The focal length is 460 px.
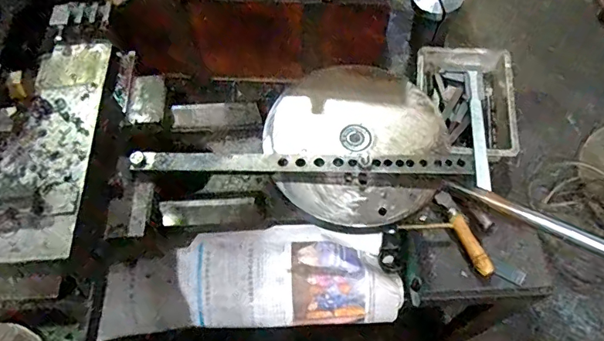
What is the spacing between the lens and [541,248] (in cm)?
129.4

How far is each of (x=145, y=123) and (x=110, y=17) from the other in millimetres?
140

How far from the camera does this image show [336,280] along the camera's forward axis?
1.708 ft

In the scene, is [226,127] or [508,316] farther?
[508,316]

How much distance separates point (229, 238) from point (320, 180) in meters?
0.148

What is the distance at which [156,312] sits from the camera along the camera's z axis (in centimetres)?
53.4

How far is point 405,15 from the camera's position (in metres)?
0.698

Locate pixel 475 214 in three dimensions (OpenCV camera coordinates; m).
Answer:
(0.212, 0.054, 0.567)

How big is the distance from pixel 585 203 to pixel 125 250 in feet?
4.309

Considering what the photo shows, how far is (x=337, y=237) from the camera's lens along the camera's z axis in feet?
1.809

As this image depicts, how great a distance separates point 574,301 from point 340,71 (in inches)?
42.43

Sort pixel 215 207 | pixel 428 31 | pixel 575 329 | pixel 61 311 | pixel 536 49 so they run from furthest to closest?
1. pixel 536 49
2. pixel 575 329
3. pixel 428 31
4. pixel 215 207
5. pixel 61 311

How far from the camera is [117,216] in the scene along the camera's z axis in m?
0.452

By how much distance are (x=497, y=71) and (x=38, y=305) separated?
617 mm

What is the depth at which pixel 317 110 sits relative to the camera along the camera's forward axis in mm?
495

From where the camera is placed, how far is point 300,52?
0.598m

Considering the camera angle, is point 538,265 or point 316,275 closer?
point 316,275

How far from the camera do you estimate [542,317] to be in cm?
122.3

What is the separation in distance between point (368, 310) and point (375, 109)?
0.741 ft

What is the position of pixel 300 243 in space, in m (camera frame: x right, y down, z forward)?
(-0.002, 0.085, 0.539)

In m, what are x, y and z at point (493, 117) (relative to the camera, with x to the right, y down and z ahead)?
(0.275, -0.076, 0.663)

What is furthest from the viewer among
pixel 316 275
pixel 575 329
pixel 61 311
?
pixel 575 329

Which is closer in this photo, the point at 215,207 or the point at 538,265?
the point at 215,207
